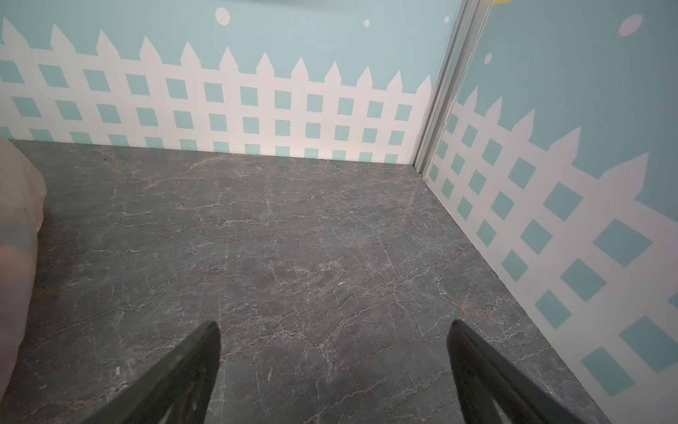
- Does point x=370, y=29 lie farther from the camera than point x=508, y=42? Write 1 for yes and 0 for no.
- 1
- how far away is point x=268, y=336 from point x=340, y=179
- ~10.6 inches
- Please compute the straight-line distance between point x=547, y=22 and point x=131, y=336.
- ~20.6 inches
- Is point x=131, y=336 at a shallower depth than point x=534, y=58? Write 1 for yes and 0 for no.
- 1
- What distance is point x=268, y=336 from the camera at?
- ~7.9 inches
